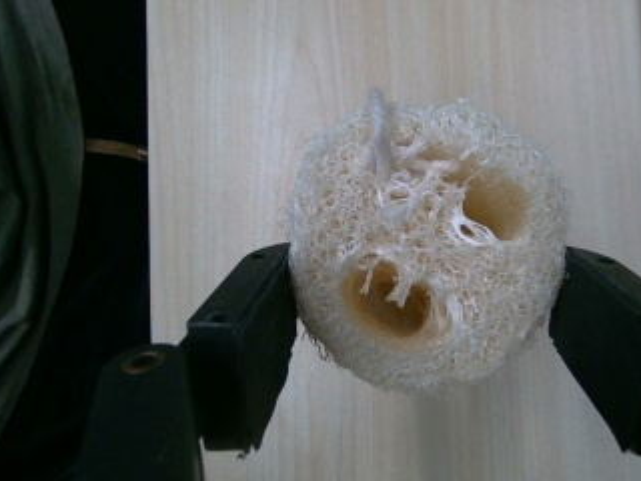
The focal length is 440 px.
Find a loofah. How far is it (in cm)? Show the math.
Position in the image: (427, 219)
Edge pixels: (409, 388), (441, 108)
Apparent size = √((441 - 409)² + (388 - 108)²) = 282 px
Actual size ≈ 5.5 cm
Depth = focal length · actual size / apparent size = 440 · 5.5 / 282 = 8.6 cm
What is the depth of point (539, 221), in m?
0.08
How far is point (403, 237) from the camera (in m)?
0.08
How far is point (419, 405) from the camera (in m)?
0.17
